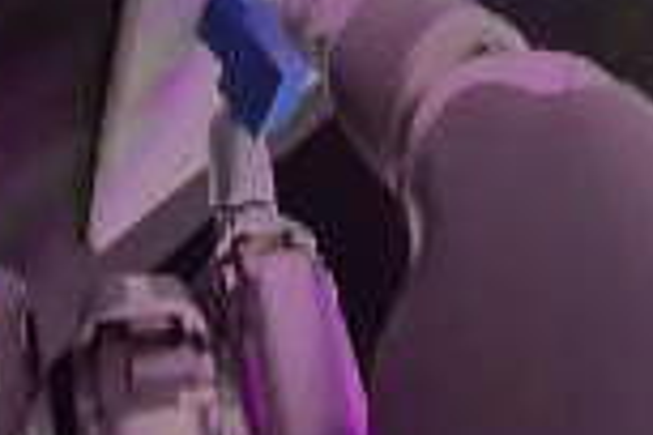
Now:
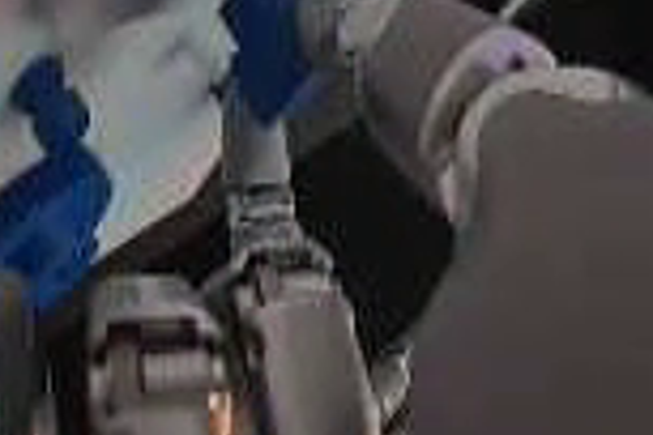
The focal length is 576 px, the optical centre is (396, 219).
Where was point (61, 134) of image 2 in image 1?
out of view
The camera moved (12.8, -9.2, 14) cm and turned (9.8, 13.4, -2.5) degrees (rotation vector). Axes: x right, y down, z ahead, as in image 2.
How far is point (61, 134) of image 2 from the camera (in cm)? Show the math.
Same point in image 1: out of view, so can't triangulate
Depth by eye ≈ 12.2 cm
